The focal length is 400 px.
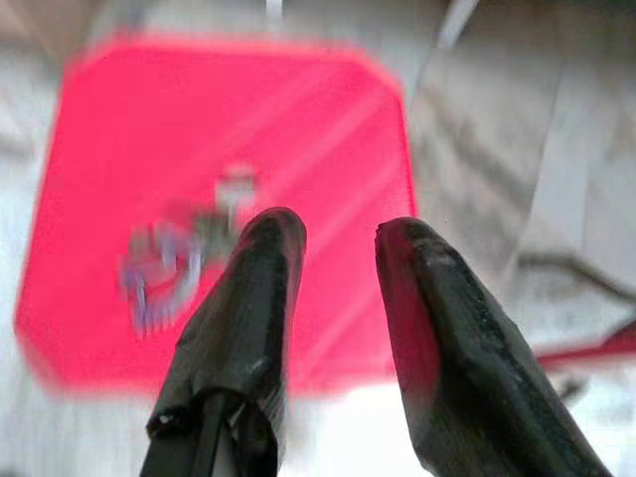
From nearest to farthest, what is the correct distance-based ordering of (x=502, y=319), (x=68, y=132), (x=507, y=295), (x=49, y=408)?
(x=502, y=319), (x=68, y=132), (x=49, y=408), (x=507, y=295)

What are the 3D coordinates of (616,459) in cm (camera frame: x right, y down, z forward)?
(51.5, 38.7, 67.4)

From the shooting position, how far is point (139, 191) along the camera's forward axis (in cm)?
26.7

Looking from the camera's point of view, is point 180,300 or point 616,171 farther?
point 616,171

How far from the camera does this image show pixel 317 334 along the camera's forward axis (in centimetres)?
24.9

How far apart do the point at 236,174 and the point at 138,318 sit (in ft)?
0.37

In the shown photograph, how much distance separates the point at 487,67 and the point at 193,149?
869 millimetres

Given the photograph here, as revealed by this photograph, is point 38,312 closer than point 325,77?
Yes

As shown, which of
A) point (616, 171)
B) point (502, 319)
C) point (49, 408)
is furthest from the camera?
point (616, 171)

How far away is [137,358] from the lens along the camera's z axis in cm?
23.5

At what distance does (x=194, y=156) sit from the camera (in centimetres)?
28.0

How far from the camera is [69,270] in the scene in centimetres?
24.7

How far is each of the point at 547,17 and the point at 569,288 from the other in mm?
692

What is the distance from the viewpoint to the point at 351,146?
0.30 metres

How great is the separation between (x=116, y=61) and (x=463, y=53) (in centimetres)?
85.2

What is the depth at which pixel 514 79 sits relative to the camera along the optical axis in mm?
919

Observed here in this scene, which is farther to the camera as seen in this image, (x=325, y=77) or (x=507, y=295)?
(x=507, y=295)

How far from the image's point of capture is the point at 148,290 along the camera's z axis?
245 millimetres

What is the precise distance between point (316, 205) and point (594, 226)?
803 millimetres

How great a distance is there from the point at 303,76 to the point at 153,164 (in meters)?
0.13

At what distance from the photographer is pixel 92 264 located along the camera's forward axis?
249mm

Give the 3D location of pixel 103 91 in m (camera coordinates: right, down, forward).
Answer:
(-0.155, -0.103, 0.293)

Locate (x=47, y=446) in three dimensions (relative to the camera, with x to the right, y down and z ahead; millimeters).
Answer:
(-390, 313, 582)
